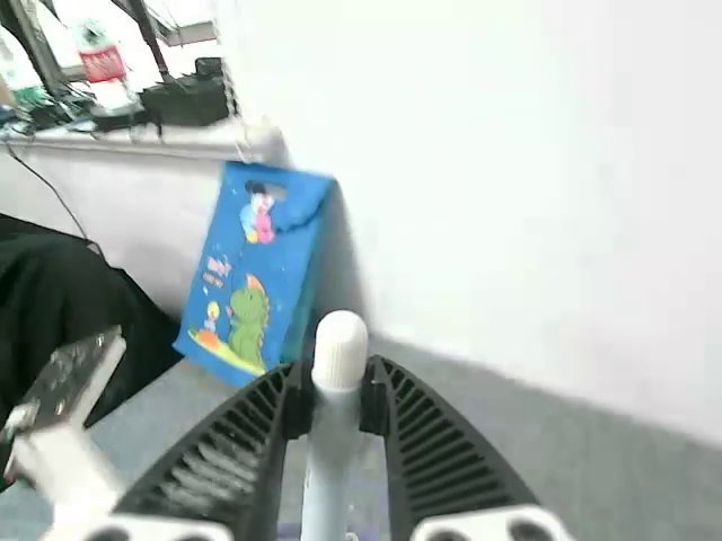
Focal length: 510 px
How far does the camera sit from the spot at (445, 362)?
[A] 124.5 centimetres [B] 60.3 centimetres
B

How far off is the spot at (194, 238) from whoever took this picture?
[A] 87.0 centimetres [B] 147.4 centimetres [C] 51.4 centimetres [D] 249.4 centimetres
A

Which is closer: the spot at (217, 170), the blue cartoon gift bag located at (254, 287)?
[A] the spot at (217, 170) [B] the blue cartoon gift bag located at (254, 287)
B

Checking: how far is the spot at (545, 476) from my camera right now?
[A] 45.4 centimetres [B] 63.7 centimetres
A

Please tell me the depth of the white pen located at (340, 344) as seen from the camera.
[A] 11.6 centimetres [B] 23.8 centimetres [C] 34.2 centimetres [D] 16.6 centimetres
A

